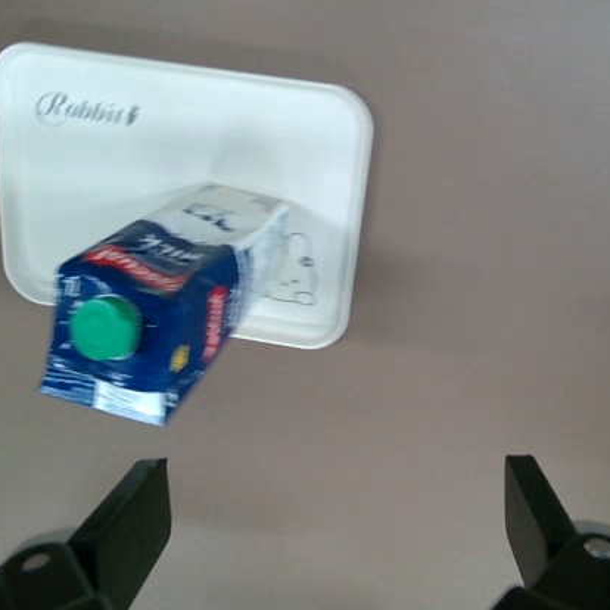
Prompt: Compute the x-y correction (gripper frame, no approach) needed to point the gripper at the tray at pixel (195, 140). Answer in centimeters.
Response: 13.0 cm left; 11.9 cm up

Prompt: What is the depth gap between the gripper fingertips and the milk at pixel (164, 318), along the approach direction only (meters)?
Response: about 0.129 m

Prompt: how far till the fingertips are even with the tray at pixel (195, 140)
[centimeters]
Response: about 30.8 cm

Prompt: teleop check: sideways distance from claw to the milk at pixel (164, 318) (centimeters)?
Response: 9.5 cm left

